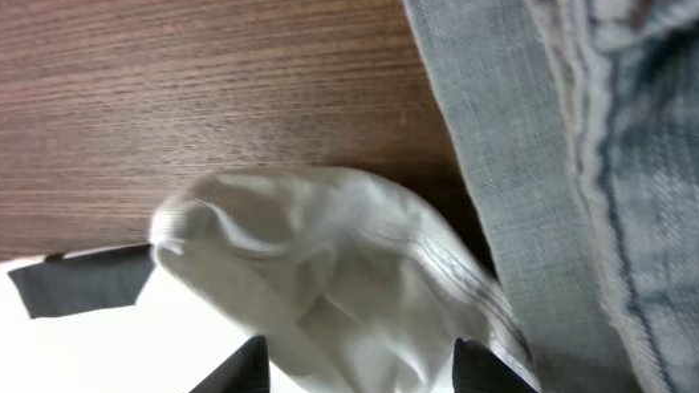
The distance between the lens and the point at [325, 122] is 0.135 metres.
Relative to the camera, the point at [220, 371] sits at a depth of 0.075 metres.
The z-distance from the camera to the point at [463, 272] is 0.115 metres.
Looking through the camera, the point at [350, 213] is about 0.121 metres away.
From the lens, the point at [405, 112] is about 0.126 metres away.
